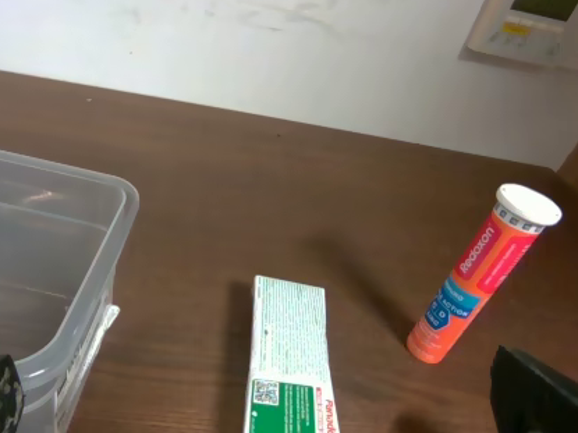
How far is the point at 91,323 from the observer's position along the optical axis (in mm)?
183

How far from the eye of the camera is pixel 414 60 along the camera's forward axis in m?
0.61

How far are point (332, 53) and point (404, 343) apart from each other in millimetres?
384

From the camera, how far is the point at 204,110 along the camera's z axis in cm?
58.5

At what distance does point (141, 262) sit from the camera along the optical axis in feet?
1.09

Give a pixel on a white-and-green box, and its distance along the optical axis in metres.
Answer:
[290, 375], 0.255 metres

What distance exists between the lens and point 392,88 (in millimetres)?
625

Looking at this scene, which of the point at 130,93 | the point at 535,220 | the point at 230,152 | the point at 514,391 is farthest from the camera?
the point at 130,93

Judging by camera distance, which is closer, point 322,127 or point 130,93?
point 130,93

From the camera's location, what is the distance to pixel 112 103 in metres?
0.53

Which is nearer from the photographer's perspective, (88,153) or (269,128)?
(88,153)

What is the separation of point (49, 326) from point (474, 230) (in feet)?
1.43

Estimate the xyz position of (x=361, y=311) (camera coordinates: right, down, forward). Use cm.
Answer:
(5.5, 7.4, 36.2)

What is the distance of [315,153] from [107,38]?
0.29 metres

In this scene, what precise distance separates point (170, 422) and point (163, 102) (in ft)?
1.42

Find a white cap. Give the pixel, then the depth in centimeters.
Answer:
(529, 205), 26.5 centimeters

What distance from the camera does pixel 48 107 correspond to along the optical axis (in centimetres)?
48.1

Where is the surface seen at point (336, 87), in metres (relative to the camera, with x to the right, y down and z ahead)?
(0.061, -0.172, 0.611)

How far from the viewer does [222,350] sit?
0.955ft
